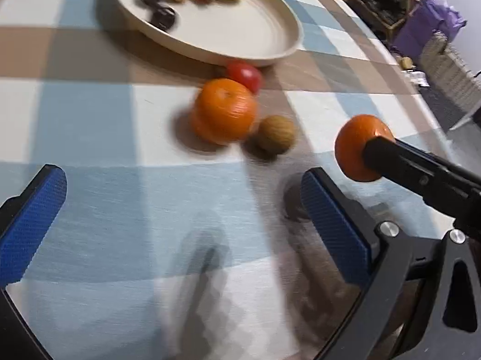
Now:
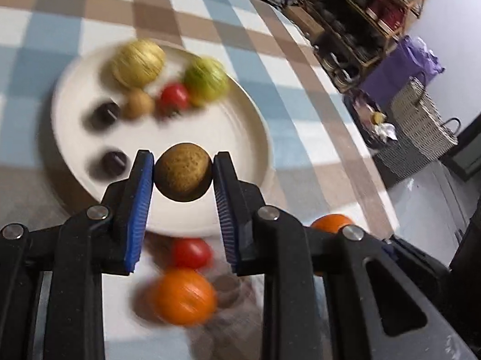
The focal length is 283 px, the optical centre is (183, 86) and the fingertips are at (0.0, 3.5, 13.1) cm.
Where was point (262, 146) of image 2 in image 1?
[291, 24]
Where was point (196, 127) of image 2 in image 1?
[230, 12]
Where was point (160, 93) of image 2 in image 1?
out of view
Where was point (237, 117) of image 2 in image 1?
[266, 8]
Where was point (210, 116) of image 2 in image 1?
[241, 7]
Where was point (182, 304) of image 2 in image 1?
[227, 103]
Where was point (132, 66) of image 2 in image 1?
out of view
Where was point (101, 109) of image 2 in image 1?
out of view
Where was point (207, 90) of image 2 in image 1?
out of view
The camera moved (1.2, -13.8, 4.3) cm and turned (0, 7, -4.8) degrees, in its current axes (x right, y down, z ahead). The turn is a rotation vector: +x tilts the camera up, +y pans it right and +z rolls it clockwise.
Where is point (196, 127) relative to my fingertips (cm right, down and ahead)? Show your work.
In image 1: (230, 12)
Lens distortion: small
With the camera's turn undone = (230, 12) rotated by (0, -7, 4.8) degrees = (201, 16)
Disparity in y = 16 - 127 = -111 px
Pixels from centre = 16 - 86 = -70 px
Depth = (focal length * move down - pixels from centre * move ahead) / disparity = (283 * (-13.8) - (-70) * 4.3) / (-111) = (-3905.4 - (-301)) / (-111) = -3604.4 / (-111) = 32.5 cm
Right of the camera = (x - centre x) * depth / focal length = (196 - 183) * 32.5 / 283 = 1.5 cm
Down from the camera = (y - centre y) * depth / focal length = (127 - 86) * 32.5 / 283 = 4.7 cm
From the fingertips = (right, down, depth) - fingertips = (1.5, 4.7, 32.5) - (0.0, 3.5, 13.1) = (1.5, 1.2, 19.4) cm
Is that point where the fingertips would close? no
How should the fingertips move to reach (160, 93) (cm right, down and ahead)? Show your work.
In image 1: out of view, so can't triangulate
Depth by eye: about 30.0 cm
Right of the camera = (x - centre x) * depth / focal length = (160 - 183) * 30.0 / 283 = -2.4 cm
Down from the camera = (y - centre y) * depth / focal length = (93 - 86) * 30.0 / 283 = 0.7 cm
From the fingertips = (right, down, depth) - fingertips = (-2.4, 0.7, 30.0) - (0.0, 3.5, 13.1) = (-2.4, -2.8, 16.9) cm
Is that point where the fingertips would close? no
